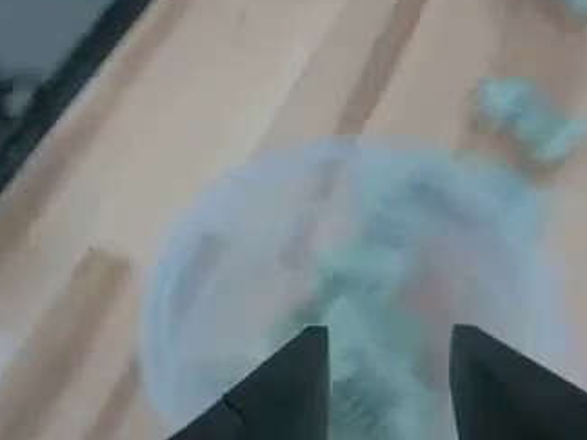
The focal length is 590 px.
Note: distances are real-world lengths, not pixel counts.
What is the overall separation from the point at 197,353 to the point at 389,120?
0.143 m

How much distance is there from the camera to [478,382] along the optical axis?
0.087 metres

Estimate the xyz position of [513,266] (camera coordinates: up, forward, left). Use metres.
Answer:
(-0.020, 0.247, -0.095)

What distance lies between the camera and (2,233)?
0.890ft

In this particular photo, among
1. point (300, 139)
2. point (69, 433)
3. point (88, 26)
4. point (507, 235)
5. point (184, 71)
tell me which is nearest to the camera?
point (69, 433)

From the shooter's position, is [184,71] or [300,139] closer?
[300,139]

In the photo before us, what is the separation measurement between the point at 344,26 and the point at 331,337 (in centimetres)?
18.0

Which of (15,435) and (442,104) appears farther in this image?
(442,104)

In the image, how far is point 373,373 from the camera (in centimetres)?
22.2

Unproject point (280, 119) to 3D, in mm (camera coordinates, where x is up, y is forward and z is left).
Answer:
(49, 294, 6)

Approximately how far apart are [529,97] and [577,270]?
9.5cm

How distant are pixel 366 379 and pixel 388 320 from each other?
0.028m

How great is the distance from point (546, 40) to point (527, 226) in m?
0.119

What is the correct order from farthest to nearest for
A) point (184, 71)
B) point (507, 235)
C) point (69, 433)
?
point (184, 71)
point (507, 235)
point (69, 433)

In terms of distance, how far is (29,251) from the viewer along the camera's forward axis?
0.875ft

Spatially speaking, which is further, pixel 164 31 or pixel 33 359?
pixel 164 31

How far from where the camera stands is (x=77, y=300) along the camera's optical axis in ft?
0.833

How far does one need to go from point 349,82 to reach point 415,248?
0.100 meters

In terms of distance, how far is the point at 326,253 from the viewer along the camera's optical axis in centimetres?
25.5

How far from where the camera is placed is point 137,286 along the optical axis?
25.5 cm

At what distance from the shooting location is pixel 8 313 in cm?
25.3

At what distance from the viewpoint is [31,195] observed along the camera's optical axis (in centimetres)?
28.1

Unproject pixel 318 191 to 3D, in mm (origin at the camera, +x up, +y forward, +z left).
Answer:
(13, 269, -12)
